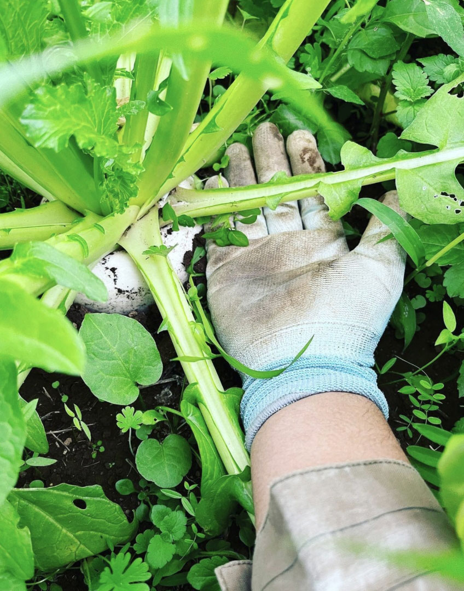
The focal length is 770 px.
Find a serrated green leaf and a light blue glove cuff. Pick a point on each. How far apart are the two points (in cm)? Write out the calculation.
Serrated green leaf: pixel (74, 117), depth ~ 39.6 cm
Light blue glove cuff: pixel (303, 387), depth ~ 50.5 cm
Gap in the image plane ~ 20.0 cm
Depth gap = 50.5 - 39.6 = 10.9 cm
Total distance = sqrt(gap in the image plane**2 + depth gap**2) = sqrt(20.0**2 + 10.9**2) = 22.8 cm
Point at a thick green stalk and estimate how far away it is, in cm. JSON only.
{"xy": [187, 340], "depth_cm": 53.6}
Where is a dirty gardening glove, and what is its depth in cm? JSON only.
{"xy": [301, 288], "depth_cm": 56.4}
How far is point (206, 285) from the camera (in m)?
0.612
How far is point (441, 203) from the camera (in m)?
0.526
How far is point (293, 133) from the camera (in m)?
0.634
